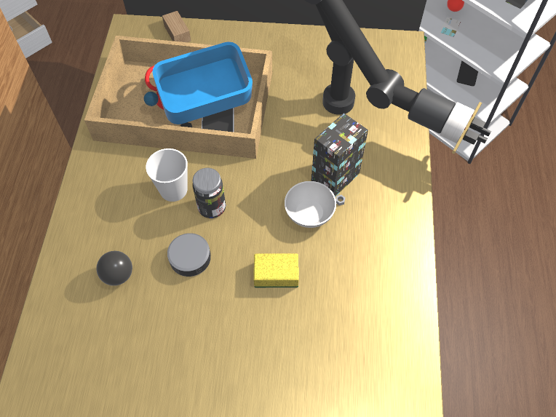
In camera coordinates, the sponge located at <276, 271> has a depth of 1.20 metres.
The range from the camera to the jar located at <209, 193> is 1.22 metres.
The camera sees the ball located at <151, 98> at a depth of 1.38 metres.
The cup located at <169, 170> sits 1.33 metres from the camera.
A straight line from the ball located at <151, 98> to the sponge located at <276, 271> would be 0.50 metres long.
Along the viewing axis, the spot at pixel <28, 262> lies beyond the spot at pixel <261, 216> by 0.61 metres.
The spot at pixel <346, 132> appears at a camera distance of 1.22 metres.
